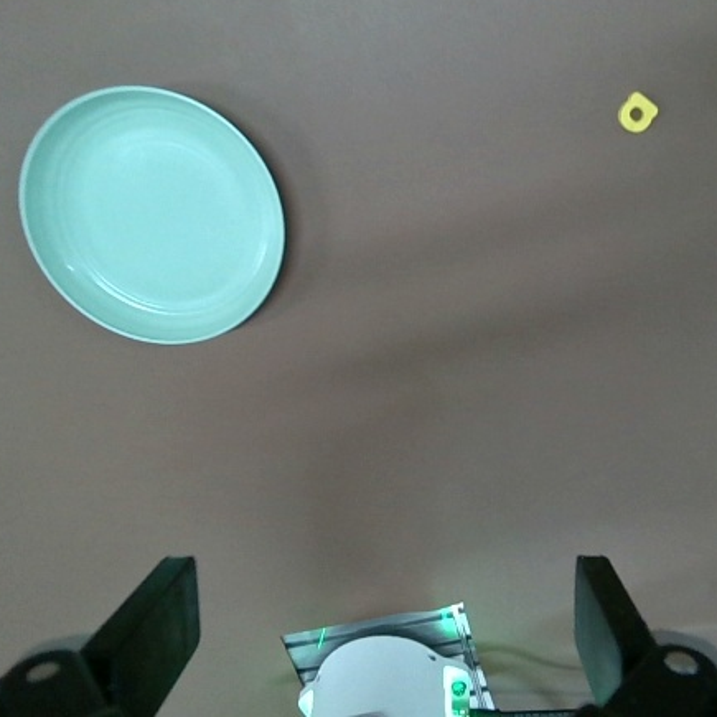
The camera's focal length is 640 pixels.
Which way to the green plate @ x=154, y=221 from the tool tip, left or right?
left
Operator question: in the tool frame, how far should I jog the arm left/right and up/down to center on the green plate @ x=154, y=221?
left: 208 mm and up: 117 mm
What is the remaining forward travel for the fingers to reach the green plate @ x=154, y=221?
352 mm
